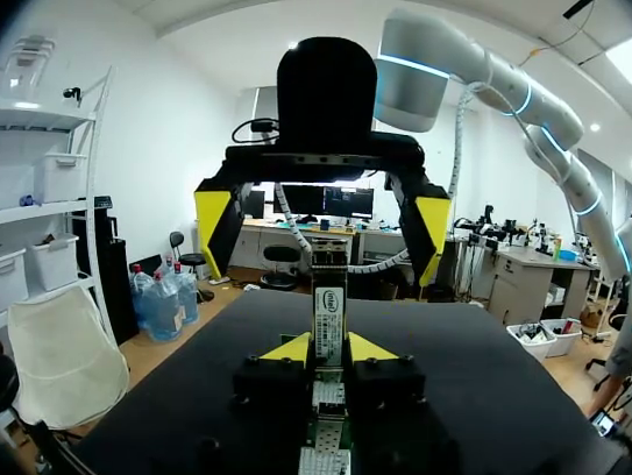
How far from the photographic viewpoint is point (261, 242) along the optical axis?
3.223 meters

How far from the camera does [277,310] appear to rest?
0.559 metres

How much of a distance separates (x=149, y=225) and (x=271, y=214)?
64.17 inches

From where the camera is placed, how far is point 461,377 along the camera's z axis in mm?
304

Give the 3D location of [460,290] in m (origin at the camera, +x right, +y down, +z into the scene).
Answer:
(1.607, 0.588, 2.353)

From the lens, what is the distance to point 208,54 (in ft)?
6.170

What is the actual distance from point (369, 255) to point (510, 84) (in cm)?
256.1

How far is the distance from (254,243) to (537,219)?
146.28 inches

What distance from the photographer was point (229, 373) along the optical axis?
12.58 inches

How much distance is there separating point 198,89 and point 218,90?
399 mm

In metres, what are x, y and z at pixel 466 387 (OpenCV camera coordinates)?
(0.233, 0.235, 0.278)

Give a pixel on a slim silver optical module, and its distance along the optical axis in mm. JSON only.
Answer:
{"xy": [328, 313], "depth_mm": 99}

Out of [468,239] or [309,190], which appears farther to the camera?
[309,190]

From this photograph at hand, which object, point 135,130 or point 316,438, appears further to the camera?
point 135,130

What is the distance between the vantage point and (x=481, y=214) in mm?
2536

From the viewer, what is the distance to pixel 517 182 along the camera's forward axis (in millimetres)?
2287

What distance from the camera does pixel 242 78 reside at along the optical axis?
259.6 centimetres

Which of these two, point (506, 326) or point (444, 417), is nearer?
point (444, 417)
